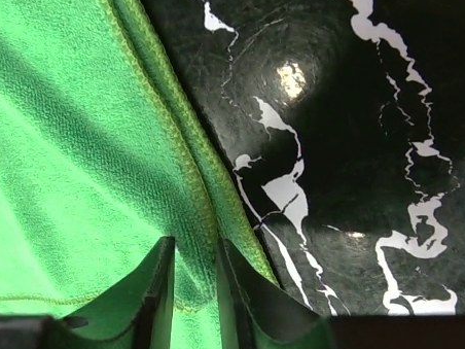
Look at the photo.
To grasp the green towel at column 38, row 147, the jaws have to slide left.
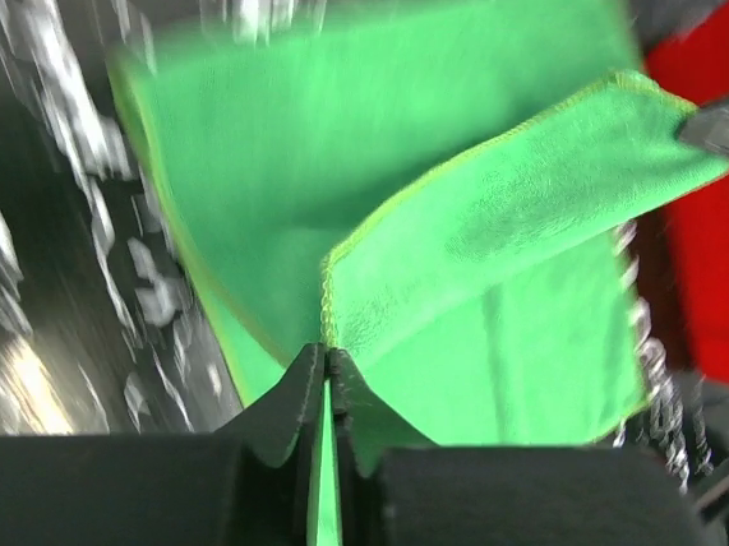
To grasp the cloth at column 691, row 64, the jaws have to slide right.
